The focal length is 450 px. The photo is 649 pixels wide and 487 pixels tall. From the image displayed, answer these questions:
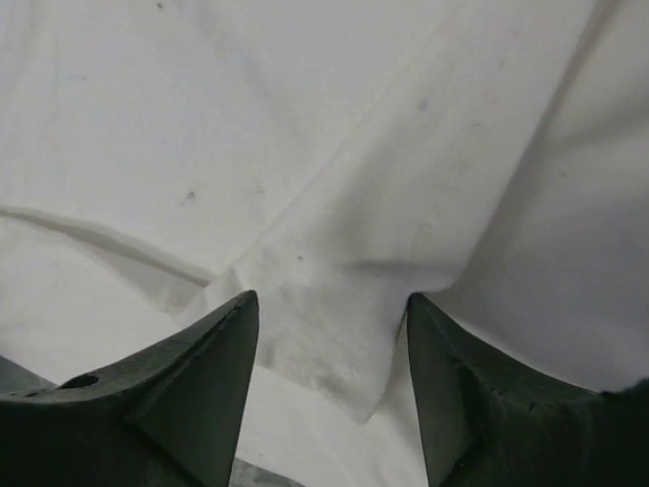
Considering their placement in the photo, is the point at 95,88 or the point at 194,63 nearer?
the point at 194,63

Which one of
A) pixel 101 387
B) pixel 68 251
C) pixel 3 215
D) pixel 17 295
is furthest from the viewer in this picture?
pixel 17 295

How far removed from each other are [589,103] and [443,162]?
0.043 metres

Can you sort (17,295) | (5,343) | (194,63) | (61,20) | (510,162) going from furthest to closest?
(5,343), (17,295), (61,20), (194,63), (510,162)

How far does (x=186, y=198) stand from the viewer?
0.683ft

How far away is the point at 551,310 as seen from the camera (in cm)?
13.6

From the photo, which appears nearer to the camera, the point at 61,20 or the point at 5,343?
the point at 61,20

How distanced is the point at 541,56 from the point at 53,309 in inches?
12.89

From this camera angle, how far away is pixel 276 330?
7.55 inches

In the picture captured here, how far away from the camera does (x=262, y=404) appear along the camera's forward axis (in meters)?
0.226

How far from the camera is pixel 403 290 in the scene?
15.8 centimetres

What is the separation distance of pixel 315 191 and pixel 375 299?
46 millimetres

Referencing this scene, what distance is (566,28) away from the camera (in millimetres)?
112

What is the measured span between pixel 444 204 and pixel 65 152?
0.212 meters

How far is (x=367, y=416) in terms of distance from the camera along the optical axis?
18.4 centimetres

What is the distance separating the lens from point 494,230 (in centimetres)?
13.8

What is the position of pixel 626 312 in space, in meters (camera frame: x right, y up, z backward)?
(0.088, -0.020, -0.124)

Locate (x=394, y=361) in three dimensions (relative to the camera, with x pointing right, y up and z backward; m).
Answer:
(0.028, -0.047, -0.173)

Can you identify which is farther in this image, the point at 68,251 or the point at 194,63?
the point at 68,251

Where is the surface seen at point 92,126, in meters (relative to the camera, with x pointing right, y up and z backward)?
(-0.117, 0.059, -0.229)

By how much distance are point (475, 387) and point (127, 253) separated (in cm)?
21.9

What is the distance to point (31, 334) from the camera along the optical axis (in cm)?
34.5

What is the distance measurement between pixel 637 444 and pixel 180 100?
0.195 metres
